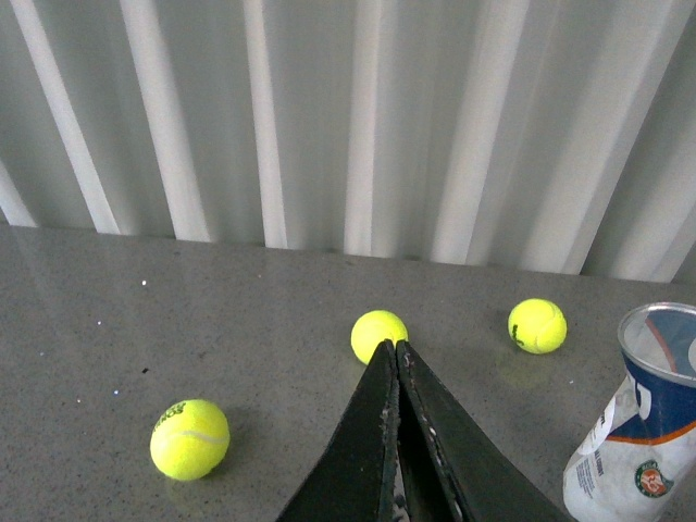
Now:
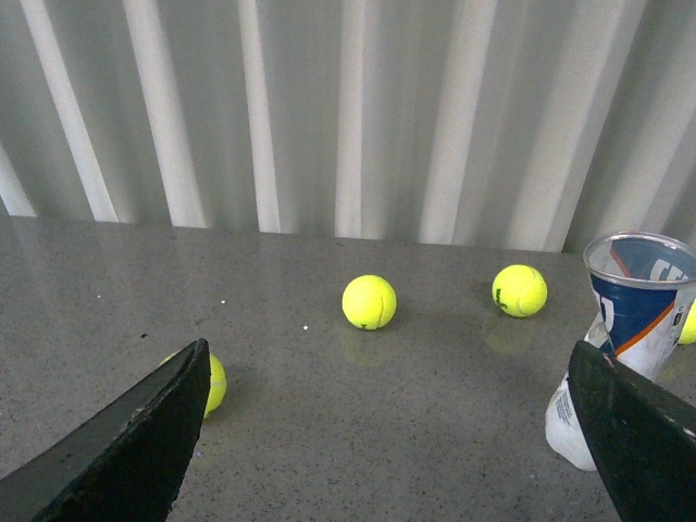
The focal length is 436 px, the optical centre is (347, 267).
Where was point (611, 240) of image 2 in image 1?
[648, 311]
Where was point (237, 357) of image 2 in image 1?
[241, 397]
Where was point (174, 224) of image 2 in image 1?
[177, 237]
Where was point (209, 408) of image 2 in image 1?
[212, 465]
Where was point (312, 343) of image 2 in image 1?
[319, 381]
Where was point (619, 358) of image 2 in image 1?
[654, 449]
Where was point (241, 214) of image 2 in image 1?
[247, 227]
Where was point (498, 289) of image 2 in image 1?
[515, 325]
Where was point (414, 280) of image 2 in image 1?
[426, 306]
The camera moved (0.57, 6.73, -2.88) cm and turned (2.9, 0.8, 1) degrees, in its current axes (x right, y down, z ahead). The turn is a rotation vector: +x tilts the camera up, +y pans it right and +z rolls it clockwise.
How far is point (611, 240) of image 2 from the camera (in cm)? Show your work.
Same point in image 1: (648, 311)
Lens distortion: small
Corrected for the turn = (648, 311) rotated by (-2.9, -0.8, -1) degrees = (642, 328)
Disparity in y = 328 - 240 = 88 px
Pixels from centre = 328 - 267 = 61 px
Depth = (focal length × move down - pixels from centre × move ahead) / disparity = (436 × 6.73 - 61 × (-2.88)) / 88 = (2934.28 - (-175.68)) / 88 = 3109.96 / 88 = 35.3 cm
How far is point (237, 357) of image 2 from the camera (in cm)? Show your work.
Same point in image 1: (241, 397)
Lens distortion: small
Corrected for the turn = (241, 397) rotated by (-2.9, -0.8, -1) degrees = (235, 424)
Disparity in y = 424 - 357 = 67 px
Pixels from centre = 424 - 267 = 157 px
Depth = (focal length × move down - pixels from centre × move ahead) / disparity = (436 × 6.73 - 157 × (-2.88)) / 67 = (2934.28 - (-452.16)) / 67 = 3386.44 / 67 = 50.5 cm
